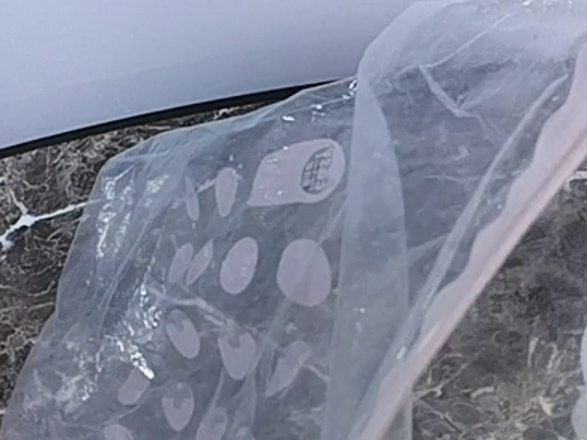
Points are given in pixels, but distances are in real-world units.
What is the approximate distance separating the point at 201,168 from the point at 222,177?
0.021m

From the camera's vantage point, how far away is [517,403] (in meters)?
0.304

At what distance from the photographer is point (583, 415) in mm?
292

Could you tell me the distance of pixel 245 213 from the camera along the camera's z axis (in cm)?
40.1

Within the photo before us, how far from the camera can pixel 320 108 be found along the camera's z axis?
454mm

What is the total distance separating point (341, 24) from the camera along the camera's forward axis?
0.459 m

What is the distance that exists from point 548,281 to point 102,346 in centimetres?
33.1

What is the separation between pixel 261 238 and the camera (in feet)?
1.275

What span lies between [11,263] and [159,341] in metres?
0.150

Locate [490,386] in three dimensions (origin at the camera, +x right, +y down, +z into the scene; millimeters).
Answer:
(130, 110, 312)

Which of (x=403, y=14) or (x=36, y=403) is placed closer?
(x=36, y=403)

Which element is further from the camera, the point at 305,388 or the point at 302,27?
the point at 302,27

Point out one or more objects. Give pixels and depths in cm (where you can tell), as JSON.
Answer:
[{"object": "pink zipper", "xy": [542, 173]}, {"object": "zip-top bag", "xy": [213, 325], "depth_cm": 35.2}]

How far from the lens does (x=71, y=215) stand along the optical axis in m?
0.403

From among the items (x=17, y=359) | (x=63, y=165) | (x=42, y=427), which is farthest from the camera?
(x=63, y=165)

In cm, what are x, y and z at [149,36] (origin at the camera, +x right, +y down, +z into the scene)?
(-12.8, -16.2, 42.6)

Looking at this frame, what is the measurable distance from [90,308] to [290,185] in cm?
18.3

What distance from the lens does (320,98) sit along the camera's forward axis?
0.460 metres
